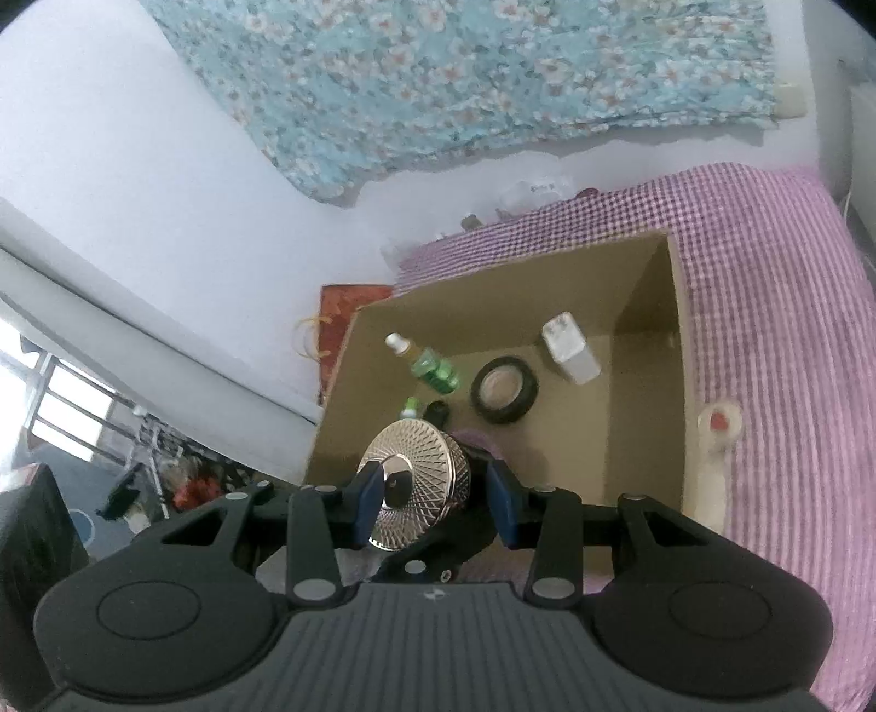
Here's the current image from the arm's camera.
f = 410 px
open gripper how much for the white charger near <570, 354>?
0.030 m
Which is closest to the camera between the jar near <416, 482> and the white charger near <570, 354>?
the jar
What's the z-distance of the purple checked cloth near <778, 307> from the camera?
0.243 m
